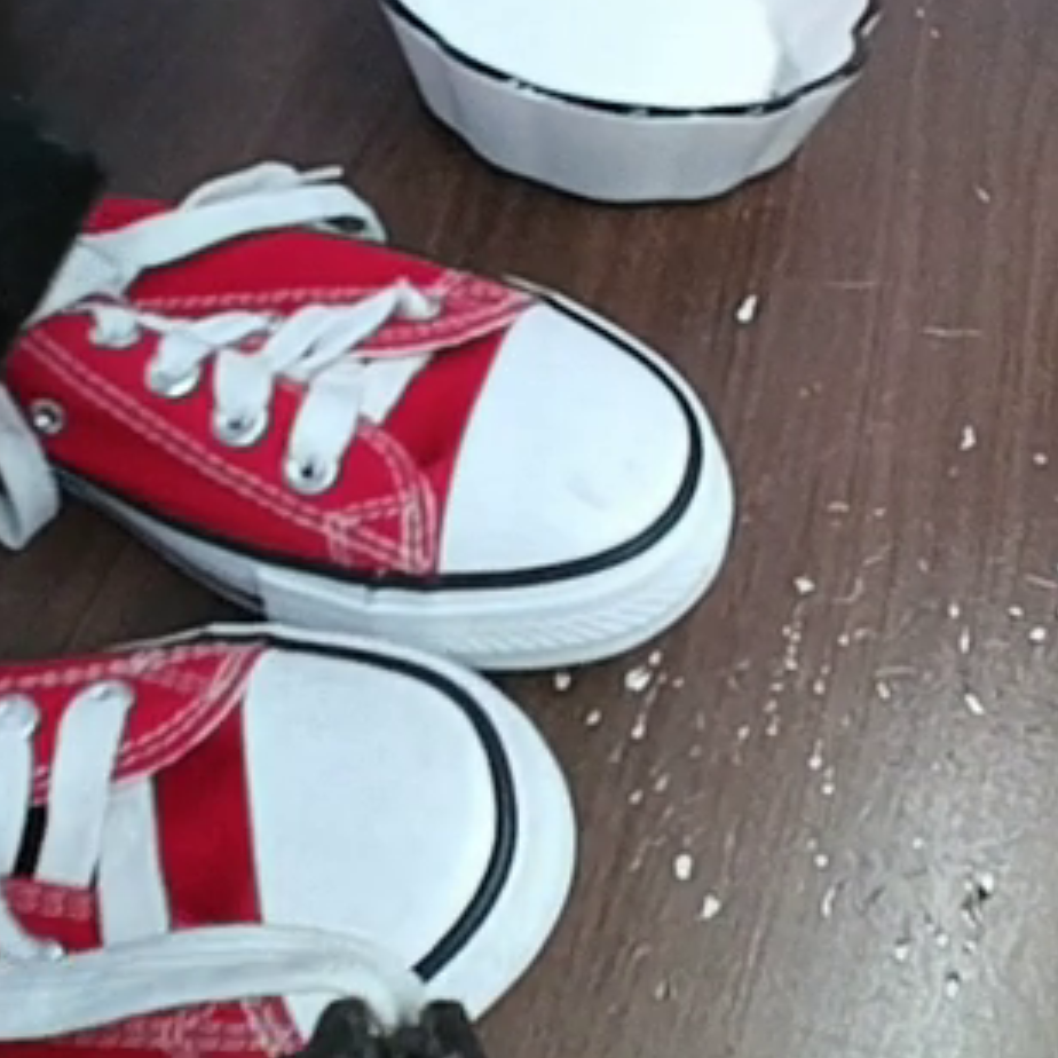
Input: If you put the bowl at (620,15) next to the white rubber toe cap at (575,455) on a table, which would be longer?
Output: the bowl
Input: which direction does the shoe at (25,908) need to be dragged to reach the bowl at (620,15), right or left?
Output: right
Input: would the bowl at (620,15) travel farther from the camera or closer to it on its way to the white rubber toe cap at (575,455)?
Output: closer
Input: Going by the image alone, is the shoe on the right or the left of the white rubber toe cap at (575,455)?
Output: left
